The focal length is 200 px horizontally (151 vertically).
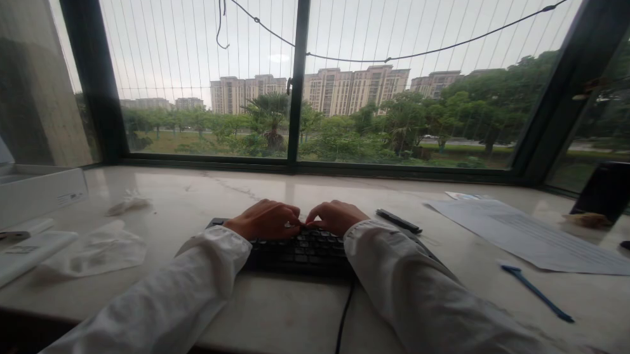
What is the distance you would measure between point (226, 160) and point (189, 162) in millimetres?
189

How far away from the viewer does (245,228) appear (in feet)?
1.06

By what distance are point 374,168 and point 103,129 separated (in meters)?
1.32

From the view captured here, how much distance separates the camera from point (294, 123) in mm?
795

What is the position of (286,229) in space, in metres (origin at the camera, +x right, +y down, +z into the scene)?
(-0.054, 0.128, 0.375)

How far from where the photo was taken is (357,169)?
95.0 cm

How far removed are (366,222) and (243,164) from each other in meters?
0.70

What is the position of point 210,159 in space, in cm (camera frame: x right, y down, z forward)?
(-48.8, -10.4, 84.1)

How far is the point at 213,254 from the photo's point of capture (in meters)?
0.27

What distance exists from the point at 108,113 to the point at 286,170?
918 millimetres

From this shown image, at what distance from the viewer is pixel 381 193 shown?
2.471 feet

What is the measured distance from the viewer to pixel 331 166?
0.94 metres

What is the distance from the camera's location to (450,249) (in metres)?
0.47

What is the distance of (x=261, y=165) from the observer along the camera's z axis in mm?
899

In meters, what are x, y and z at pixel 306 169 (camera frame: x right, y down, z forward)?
(-0.041, -0.049, 0.930)

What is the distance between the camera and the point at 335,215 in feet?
1.20
